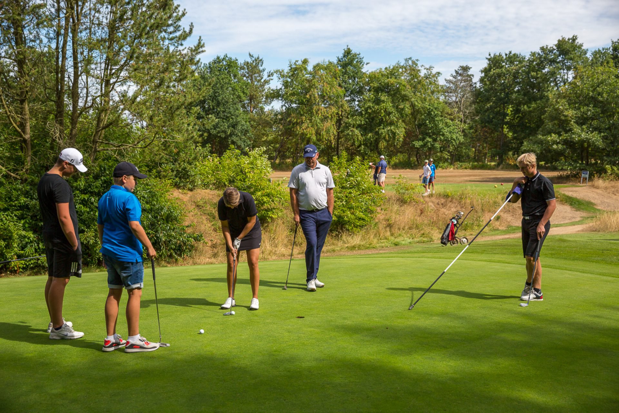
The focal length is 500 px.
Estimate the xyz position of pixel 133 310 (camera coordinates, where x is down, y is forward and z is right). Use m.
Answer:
(0.98, 4.75, -1.66)

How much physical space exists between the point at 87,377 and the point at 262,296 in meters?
3.33

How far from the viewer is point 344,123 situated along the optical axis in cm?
5656

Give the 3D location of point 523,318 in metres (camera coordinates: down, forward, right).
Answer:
(1.27, 5.74, 2.44)

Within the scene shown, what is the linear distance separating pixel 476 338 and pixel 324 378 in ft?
6.18

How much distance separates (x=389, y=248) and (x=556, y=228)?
9405 mm

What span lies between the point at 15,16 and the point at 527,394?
53.5 ft

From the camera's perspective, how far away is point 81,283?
28.1 feet

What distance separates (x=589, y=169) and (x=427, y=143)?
2375cm

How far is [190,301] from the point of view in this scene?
22.5ft

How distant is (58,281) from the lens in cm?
519

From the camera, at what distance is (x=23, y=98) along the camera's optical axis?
16.8 meters

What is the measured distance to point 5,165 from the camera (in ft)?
54.2

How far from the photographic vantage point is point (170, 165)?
23.2m

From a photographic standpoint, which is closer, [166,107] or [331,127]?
[166,107]

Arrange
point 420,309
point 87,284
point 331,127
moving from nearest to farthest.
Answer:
point 420,309 < point 87,284 < point 331,127

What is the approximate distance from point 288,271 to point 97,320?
3422 mm

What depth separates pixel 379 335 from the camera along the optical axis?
502 cm

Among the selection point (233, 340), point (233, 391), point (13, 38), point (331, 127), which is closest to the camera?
point (233, 391)

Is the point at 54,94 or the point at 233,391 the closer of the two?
the point at 233,391

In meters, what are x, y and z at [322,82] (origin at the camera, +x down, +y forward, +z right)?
(-12.84, 52.34, 1.39)

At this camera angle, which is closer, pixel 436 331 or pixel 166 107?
pixel 436 331

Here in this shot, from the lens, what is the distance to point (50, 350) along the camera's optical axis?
15.3 ft
